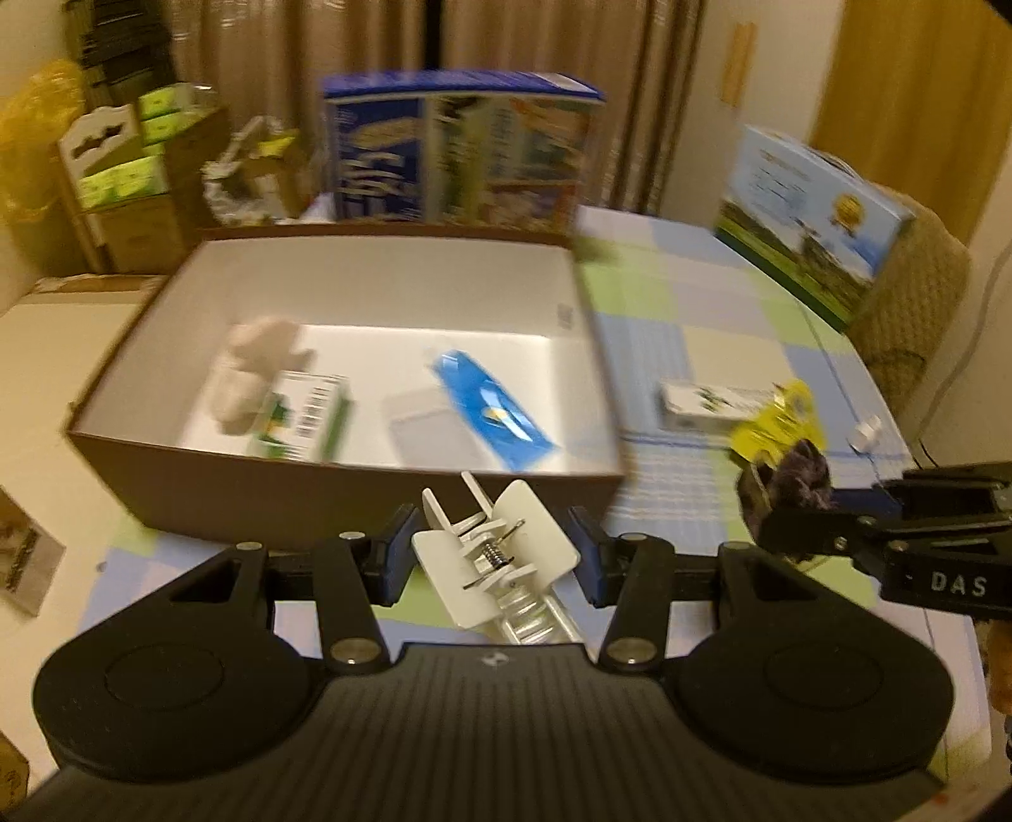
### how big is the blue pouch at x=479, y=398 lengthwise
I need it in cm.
12.1

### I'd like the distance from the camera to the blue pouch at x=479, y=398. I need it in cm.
38.8

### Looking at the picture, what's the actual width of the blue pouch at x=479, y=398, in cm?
4.2

